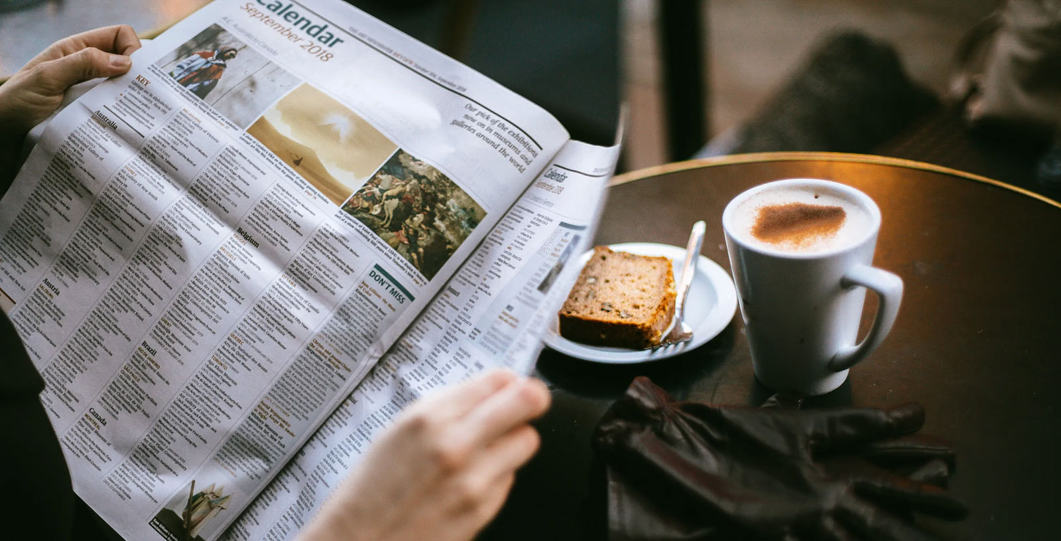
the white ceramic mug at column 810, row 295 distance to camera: 58.3 centimetres
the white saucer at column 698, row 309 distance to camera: 70.4 centimetres
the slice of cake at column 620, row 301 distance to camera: 69.0 centimetres
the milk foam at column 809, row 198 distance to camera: 63.4 centimetres
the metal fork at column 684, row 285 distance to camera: 70.3 centimetres
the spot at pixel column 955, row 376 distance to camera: 63.0 centimetres
